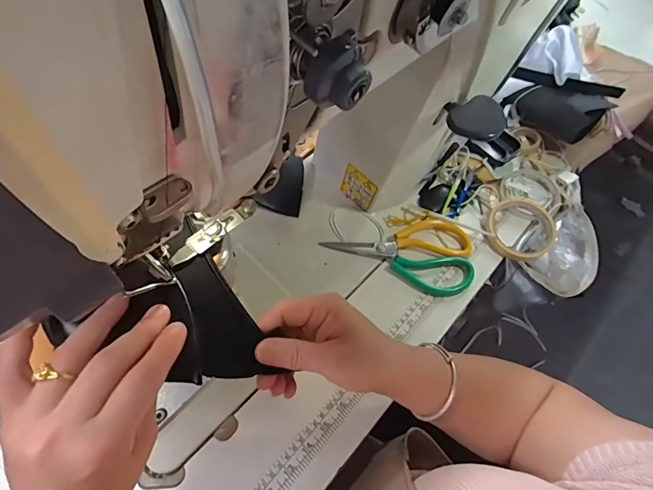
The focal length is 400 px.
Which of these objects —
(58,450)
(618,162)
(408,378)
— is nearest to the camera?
(58,450)

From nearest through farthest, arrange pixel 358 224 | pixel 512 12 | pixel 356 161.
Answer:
pixel 512 12, pixel 356 161, pixel 358 224

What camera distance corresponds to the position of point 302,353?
0.280 m

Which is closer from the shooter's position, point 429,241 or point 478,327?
point 429,241

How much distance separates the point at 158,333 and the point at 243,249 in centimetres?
23.2

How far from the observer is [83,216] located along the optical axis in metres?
0.122

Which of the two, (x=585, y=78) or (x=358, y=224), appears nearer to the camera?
(x=358, y=224)

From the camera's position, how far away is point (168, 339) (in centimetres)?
24.7

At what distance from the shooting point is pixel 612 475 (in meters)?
0.245

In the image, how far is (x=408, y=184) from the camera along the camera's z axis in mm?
538

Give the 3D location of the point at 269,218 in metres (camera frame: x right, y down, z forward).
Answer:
(-0.071, -0.033, 0.505)

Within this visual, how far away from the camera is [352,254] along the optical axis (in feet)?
1.645

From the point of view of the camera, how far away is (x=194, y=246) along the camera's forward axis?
276 millimetres

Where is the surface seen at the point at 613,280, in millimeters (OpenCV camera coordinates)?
(981, 122, 1322)

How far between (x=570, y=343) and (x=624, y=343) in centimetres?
15.8

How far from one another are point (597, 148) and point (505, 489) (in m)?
0.605

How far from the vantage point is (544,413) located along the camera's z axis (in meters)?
0.349

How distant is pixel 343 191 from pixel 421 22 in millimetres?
369

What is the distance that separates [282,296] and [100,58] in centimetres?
38.2

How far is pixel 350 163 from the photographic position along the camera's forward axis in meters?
0.488

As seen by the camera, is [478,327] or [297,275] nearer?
[297,275]

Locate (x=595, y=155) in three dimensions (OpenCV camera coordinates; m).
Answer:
(0.453, -0.151, 0.655)

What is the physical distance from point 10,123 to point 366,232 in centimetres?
44.9
